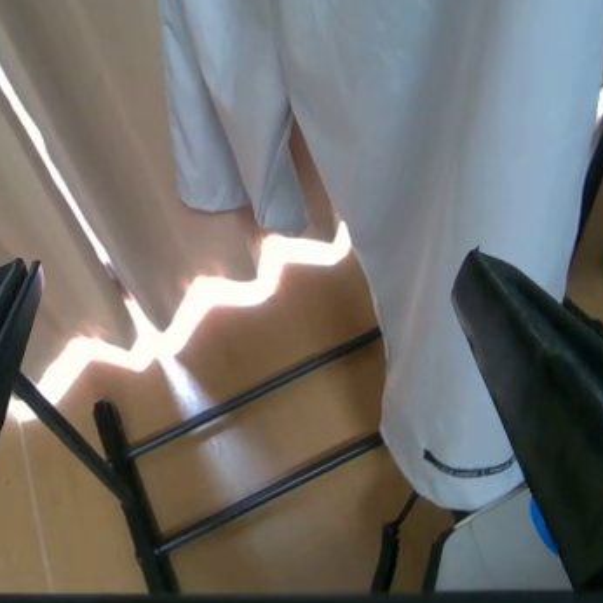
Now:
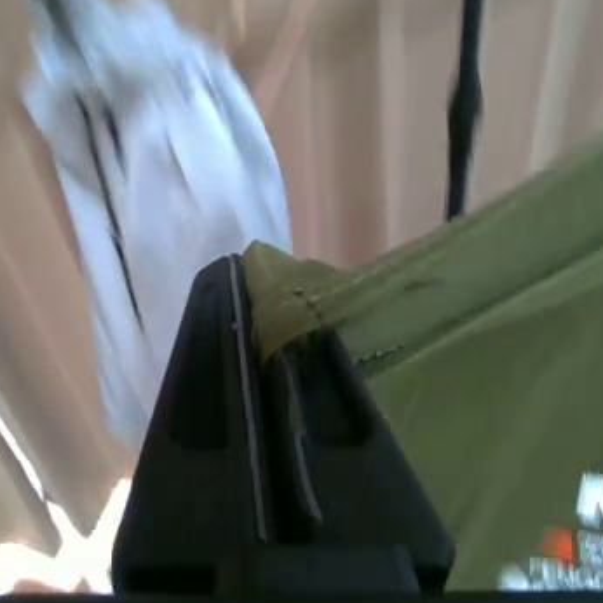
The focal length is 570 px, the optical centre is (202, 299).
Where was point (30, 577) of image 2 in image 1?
[106, 366]
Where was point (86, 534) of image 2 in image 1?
[162, 328]
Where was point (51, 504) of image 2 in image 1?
[124, 289]
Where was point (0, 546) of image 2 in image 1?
[75, 339]
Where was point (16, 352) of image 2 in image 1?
[76, 91]
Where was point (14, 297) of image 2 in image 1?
[68, 9]
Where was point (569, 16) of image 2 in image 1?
out of view
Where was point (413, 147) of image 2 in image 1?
out of view
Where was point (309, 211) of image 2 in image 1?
out of view
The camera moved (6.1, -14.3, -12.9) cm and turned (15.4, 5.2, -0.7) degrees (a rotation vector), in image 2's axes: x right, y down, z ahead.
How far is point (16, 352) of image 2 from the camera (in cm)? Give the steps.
Same point in image 1: (76, 91)
Lens distortion: small
Corrected for the turn = (76, 91) rotated by (-15.4, -5.2, 0.7) degrees = (31, 248)
Disparity in y = 248 - 352 = -104 px
Pixels from centre = 248 - 299 = -51 px
Depth = (focal length * move down - pixels from centre * move ahead) / disparity = (570 * (-14.3) - (-51) * (-12.9)) / (-104) = (-8151 - 657.9) / (-104) = -8808.9 / (-104) = 84.7 cm
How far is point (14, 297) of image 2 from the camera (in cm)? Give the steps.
Same point in image 1: (68, 9)
Lens distortion: small
Corrected for the turn = (68, 9) rotated by (-15.4, -5.2, 0.7) degrees = (29, 176)
Disparity in y = 176 - 297 = -121 px
Pixels from centre = 176 - 299 = -123 px
Depth = (focal length * move down - pixels from centre * move ahead) / disparity = (570 * (-14.3) - (-123) * (-12.9)) / (-121) = (-8151 - 1586.7) / (-121) = -9737.7 / (-121) = 80.5 cm
